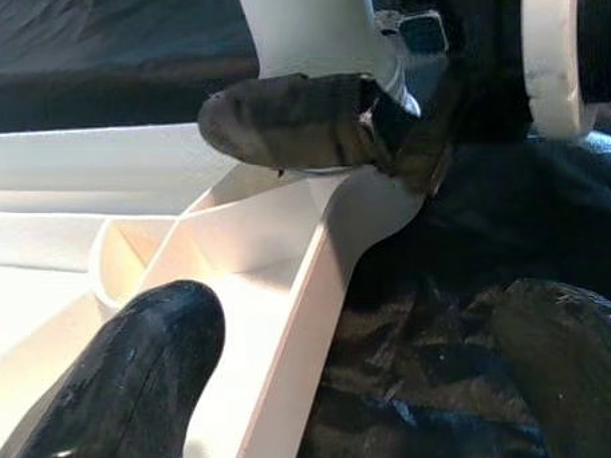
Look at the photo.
I'd like the distance from the camera to the surface at column 280, row 122. Use a full sentence.
Answer:
The camera is separated from the surface at column 280, row 122 by 140 mm.
Which has the larger depth value, the surface at column 347, row 213 or the surface at column 520, row 344? Use a full sentence.
Answer:
Looking at the surface at column 347, row 213 and the surface at column 520, row 344, the one further back is the surface at column 347, row 213.
Depth estimate for the surface at column 381, row 394, please. Use a full sentence.
Answer:
The scene depth at the surface at column 381, row 394 is 154 mm.
